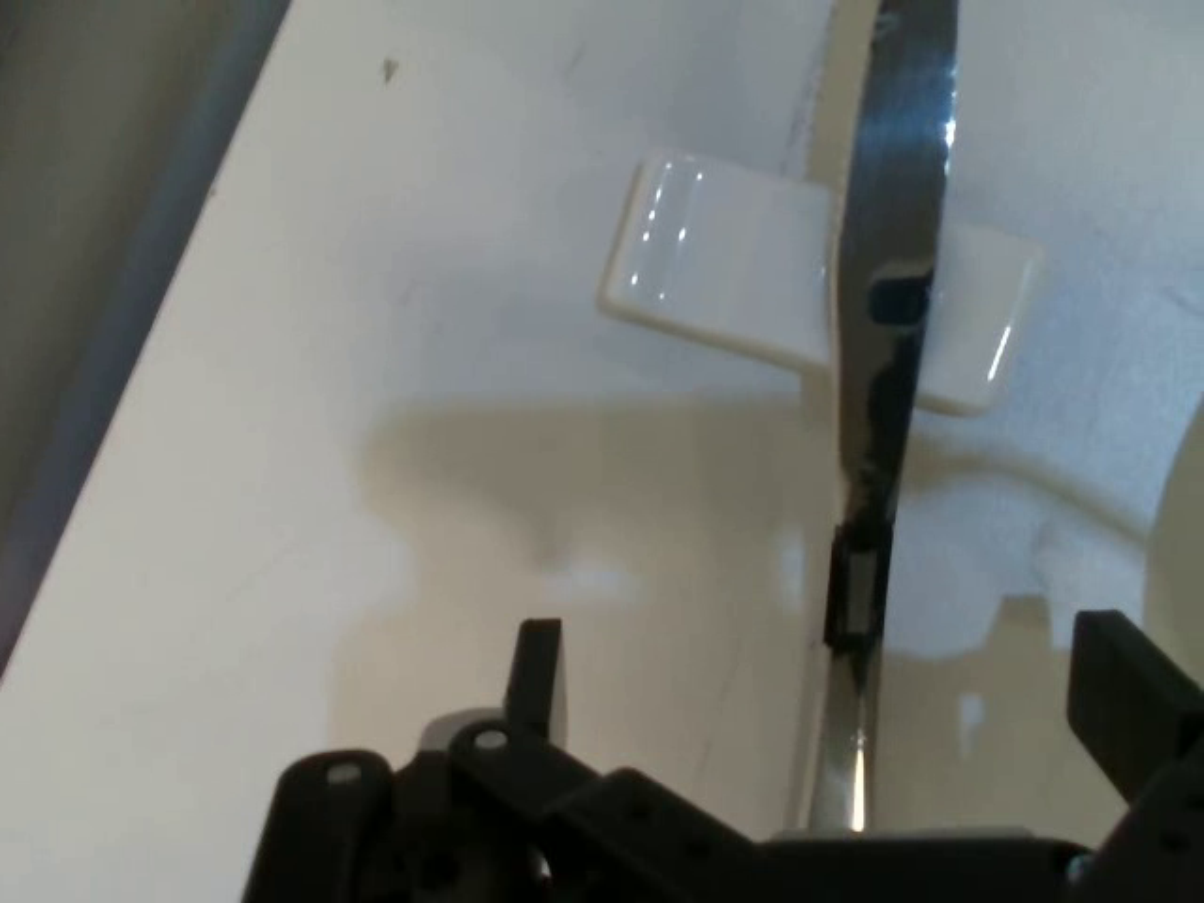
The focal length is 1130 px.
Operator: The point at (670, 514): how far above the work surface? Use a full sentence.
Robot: Measured up from the work surface, the point at (670, 514) is at 0 millimeters.
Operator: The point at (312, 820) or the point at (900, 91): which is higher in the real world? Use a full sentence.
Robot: Of the point at (312, 820) and the point at (900, 91), the point at (312, 820) is higher.
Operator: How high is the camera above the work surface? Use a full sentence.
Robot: The camera is 226 millimeters above the work surface.
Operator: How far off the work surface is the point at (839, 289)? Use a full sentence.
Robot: The point at (839, 289) is 16 millimeters above the work surface.
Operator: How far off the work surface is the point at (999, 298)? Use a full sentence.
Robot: Measured up from the work surface, the point at (999, 298) is at 15 millimeters.
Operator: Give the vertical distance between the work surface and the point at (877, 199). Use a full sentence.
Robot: Measured up from the work surface, the point at (877, 199) is at 18 millimeters.
